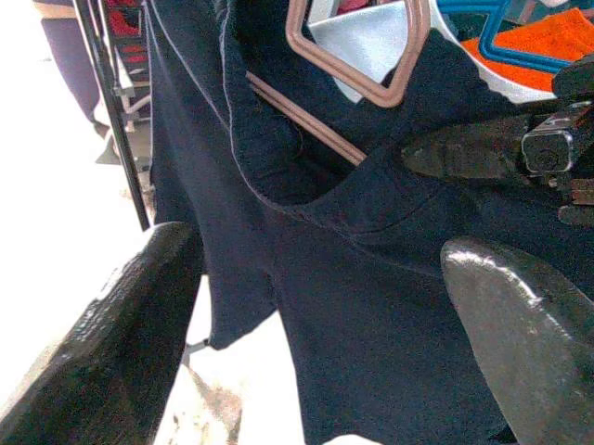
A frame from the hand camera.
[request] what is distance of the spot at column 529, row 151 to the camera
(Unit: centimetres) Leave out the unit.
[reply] 11.9
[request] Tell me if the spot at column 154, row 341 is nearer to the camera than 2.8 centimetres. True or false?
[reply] False.
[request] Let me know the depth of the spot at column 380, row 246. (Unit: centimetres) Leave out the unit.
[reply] 20.0
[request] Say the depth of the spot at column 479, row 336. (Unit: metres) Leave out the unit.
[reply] 0.085
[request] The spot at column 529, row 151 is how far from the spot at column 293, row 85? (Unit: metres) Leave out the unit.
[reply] 0.138
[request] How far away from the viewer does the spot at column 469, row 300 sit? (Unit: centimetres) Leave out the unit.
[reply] 8.9
